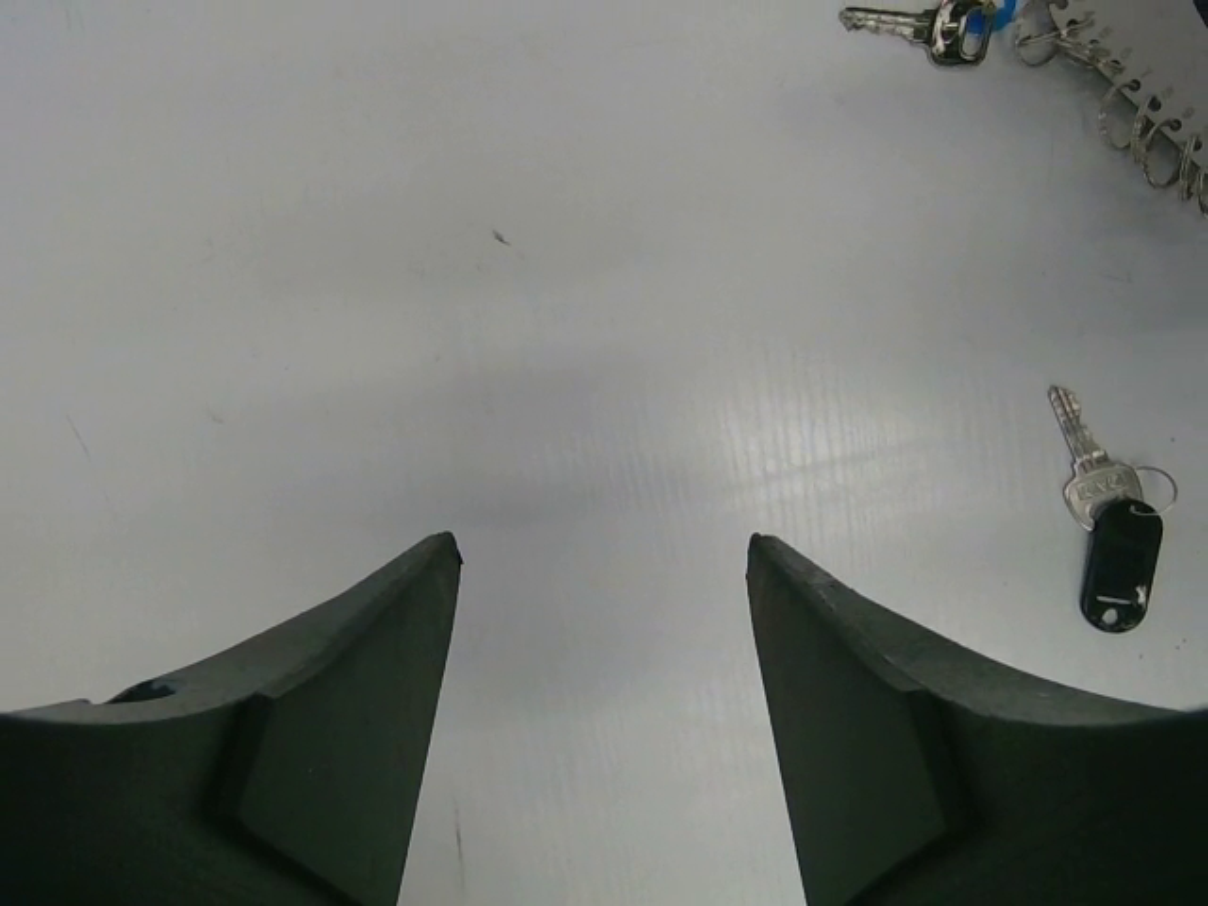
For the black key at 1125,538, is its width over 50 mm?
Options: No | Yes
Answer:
No
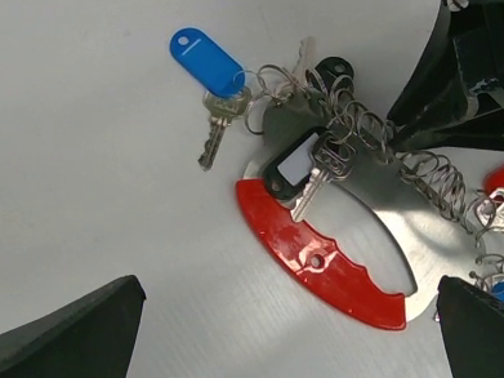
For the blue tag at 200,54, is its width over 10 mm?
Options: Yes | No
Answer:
Yes
